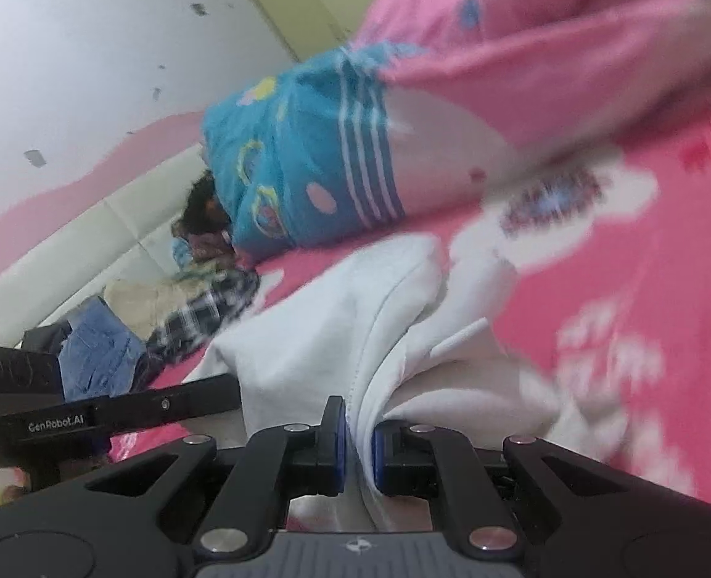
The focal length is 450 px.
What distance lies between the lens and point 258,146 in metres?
0.995

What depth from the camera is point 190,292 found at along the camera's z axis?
980mm

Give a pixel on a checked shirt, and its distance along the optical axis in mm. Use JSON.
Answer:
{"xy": [166, 325], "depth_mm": 797}

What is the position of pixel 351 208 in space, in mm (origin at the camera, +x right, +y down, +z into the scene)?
(-6, -118, 669)

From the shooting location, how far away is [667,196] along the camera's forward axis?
12.95 inches

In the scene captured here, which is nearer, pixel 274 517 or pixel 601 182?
pixel 274 517

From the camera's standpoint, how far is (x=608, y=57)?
14.84 inches

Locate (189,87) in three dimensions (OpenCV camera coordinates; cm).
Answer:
(-69.3, -84.1, 171.5)

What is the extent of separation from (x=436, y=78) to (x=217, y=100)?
1.607 meters

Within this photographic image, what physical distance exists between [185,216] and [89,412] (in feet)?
4.213

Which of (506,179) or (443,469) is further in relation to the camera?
(506,179)

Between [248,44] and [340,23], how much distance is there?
18.42 inches

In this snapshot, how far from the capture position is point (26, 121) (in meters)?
1.175

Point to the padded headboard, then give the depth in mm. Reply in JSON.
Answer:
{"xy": [74, 245], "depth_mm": 1189}

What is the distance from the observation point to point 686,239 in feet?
0.884

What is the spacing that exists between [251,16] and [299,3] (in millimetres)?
274

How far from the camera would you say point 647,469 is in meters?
0.157

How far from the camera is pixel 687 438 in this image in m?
0.156

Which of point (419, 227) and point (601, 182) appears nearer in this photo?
point (601, 182)
